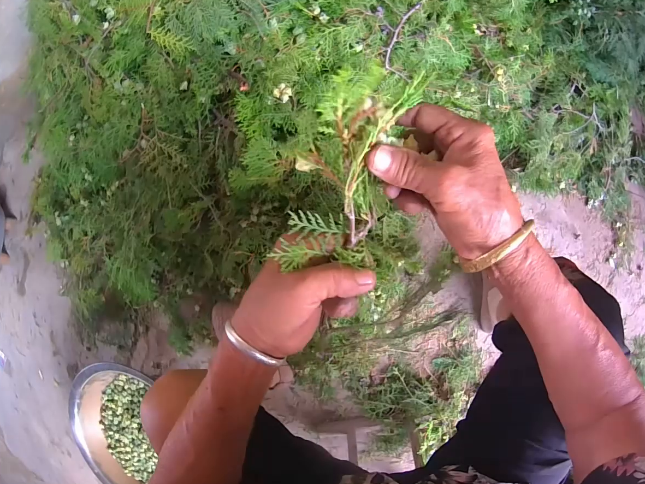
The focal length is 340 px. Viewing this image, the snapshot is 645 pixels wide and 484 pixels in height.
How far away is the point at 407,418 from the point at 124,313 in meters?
0.763

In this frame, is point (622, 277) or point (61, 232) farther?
point (61, 232)

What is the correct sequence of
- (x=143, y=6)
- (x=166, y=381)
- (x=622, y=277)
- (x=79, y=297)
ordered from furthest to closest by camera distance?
(x=79, y=297), (x=622, y=277), (x=143, y=6), (x=166, y=381)

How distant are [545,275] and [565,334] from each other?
55 mm

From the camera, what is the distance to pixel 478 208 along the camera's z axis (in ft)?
0.608

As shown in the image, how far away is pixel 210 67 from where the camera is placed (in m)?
0.472

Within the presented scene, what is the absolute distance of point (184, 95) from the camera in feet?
1.604

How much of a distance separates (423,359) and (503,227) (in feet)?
1.842

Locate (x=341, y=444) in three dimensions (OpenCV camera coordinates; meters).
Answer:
(0.039, 0.471, 0.680)

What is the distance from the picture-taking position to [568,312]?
7.36 inches

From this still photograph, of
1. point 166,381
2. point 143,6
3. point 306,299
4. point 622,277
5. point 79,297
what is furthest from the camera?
point 79,297

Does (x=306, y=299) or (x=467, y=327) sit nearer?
(x=306, y=299)

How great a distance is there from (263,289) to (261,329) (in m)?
0.030

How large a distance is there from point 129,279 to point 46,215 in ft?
1.373

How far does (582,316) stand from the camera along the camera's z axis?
0.605 ft

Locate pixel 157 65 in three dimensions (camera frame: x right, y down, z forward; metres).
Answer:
(-0.266, -0.277, 0.435)

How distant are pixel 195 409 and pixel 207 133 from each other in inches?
17.59

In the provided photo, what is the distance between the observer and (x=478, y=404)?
392 millimetres

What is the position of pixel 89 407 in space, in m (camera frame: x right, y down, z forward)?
(-0.633, 0.452, 0.664)

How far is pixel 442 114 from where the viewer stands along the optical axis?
20.6cm

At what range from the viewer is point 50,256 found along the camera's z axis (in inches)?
32.81

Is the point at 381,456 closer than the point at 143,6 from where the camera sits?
No

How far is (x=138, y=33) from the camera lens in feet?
1.316
